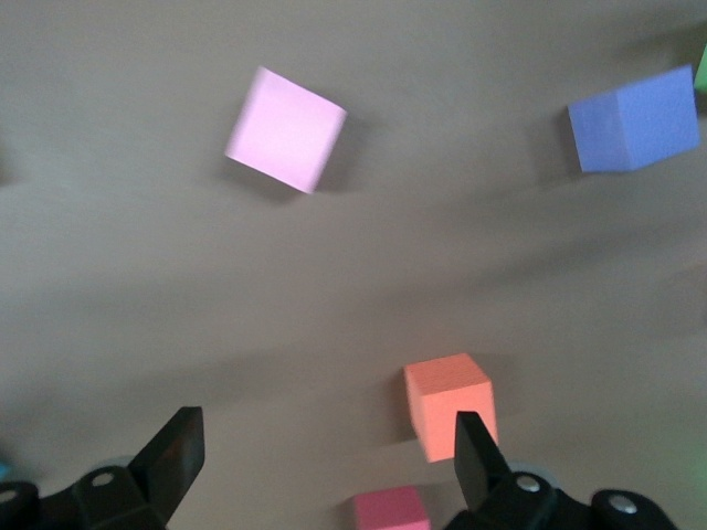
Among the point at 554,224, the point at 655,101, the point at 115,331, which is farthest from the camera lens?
the point at 554,224

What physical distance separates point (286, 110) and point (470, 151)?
0.538 ft

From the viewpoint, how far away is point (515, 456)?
434 millimetres

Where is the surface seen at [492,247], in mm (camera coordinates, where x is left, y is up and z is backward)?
(-121, 20, -384)

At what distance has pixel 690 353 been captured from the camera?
1.425ft

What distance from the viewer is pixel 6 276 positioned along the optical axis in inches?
13.43

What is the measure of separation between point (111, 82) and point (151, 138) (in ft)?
0.159

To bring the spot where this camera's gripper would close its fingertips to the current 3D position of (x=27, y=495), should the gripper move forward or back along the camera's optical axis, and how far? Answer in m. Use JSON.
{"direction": "back", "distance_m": 0.066}

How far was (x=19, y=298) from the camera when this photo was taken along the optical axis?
34.6cm

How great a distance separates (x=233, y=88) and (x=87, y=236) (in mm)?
167

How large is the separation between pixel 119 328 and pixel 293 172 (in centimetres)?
20.7

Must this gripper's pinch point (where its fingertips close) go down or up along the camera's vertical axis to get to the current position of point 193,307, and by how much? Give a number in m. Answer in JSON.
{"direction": "up", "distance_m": 0.030}

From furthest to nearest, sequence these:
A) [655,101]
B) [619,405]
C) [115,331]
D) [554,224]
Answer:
[619,405] → [554,224] → [115,331] → [655,101]

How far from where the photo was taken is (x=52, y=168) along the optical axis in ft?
1.078

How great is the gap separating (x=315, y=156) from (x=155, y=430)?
0.284m

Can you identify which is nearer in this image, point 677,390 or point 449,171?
point 449,171

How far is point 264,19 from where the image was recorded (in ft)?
1.064

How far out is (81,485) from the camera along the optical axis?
0.103 metres

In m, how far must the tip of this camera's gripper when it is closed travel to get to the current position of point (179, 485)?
0.056

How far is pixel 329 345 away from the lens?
1.262 feet

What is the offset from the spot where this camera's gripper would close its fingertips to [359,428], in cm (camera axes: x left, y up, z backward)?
(-1.3, -8.9, -24.1)

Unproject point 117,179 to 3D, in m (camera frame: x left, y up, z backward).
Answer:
(0.189, 0.071, -0.336)

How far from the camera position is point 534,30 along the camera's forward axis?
1.147 feet

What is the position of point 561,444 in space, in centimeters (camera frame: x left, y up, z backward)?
(-21.1, -18.0, -43.7)

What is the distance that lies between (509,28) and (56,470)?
54.6 cm

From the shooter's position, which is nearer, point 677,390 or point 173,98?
point 173,98
